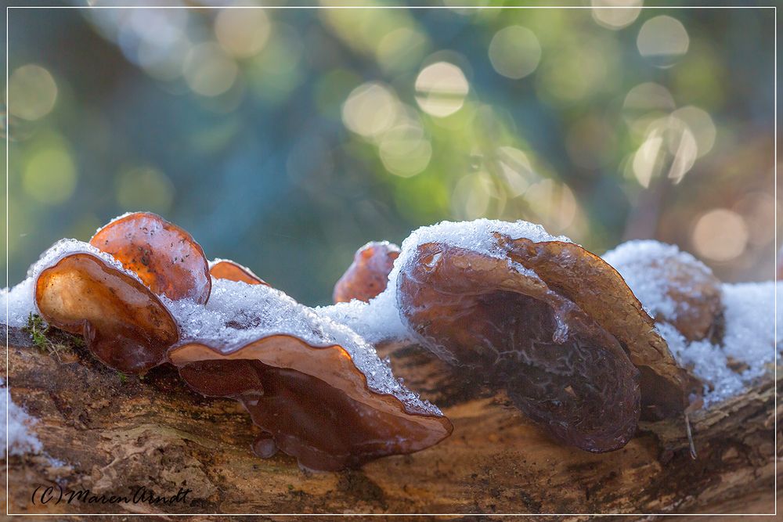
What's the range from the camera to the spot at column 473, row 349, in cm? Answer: 17.2
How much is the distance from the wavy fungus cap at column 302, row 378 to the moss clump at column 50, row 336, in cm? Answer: 4.5
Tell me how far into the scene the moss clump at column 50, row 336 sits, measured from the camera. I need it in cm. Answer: 15.6
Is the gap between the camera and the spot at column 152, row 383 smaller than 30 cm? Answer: yes
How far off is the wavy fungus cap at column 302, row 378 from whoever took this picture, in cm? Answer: 15.7
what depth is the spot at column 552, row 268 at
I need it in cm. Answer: 15.6
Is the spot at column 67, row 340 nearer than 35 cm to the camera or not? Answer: yes
